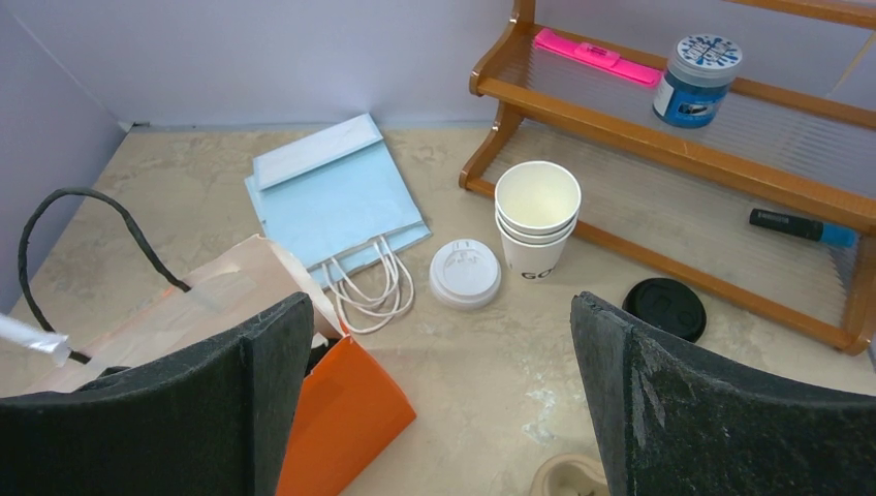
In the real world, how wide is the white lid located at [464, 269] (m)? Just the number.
0.087
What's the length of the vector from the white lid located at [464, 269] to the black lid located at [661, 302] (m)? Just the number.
0.231
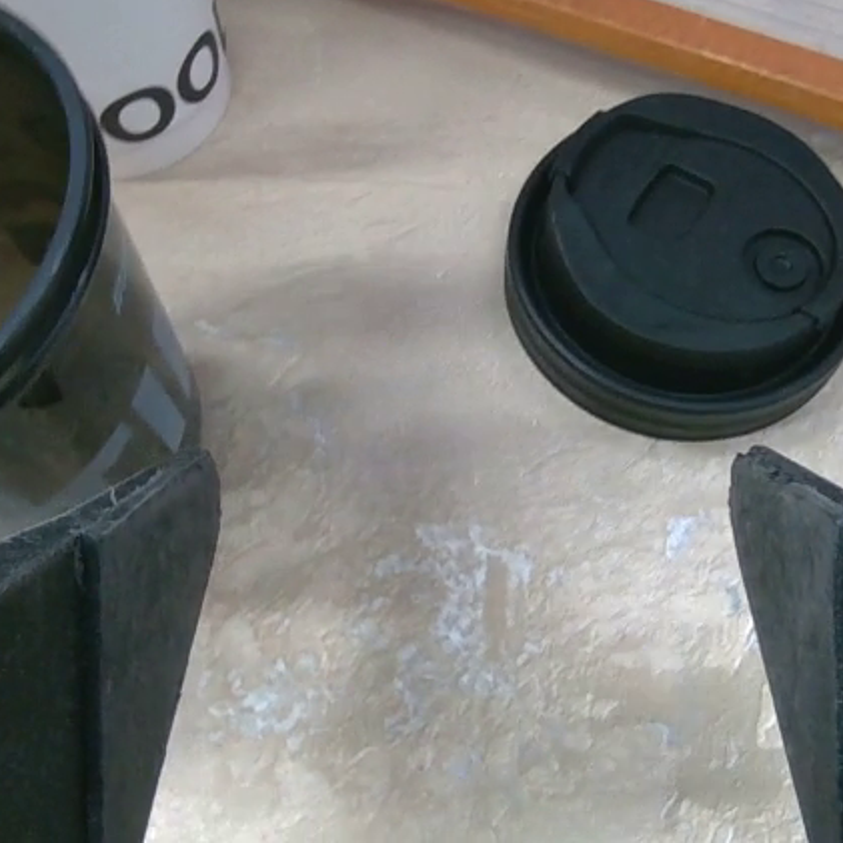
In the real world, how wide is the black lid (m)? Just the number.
0.082
